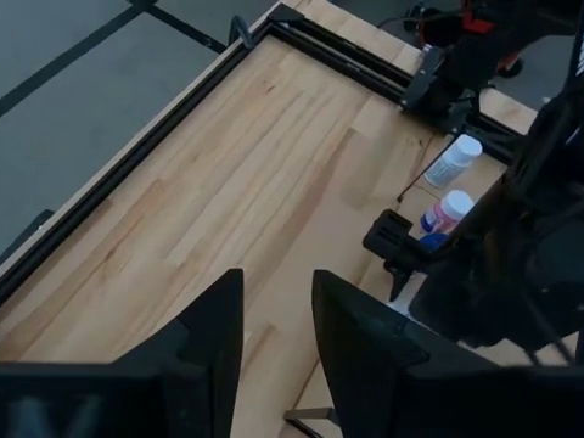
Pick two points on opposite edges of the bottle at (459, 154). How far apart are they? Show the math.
Physical size ≈ 10.0 cm
Endpoints: (432, 184), (475, 138)
Apparent size = sqrt((475 - 432)^2 + (184 - 138)^2) = 63 px
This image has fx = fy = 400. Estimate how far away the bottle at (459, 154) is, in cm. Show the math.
Distance = focal length * physical size / apparent size = 400 * 10.0 / 63 = 63.5 cm
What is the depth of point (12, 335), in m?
0.497
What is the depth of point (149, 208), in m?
0.605
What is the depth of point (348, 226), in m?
0.640
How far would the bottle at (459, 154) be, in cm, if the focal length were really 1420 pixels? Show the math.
Distance = focal length * physical size / apparent size = 1420 * 10.0 / 63 = 225.4 cm
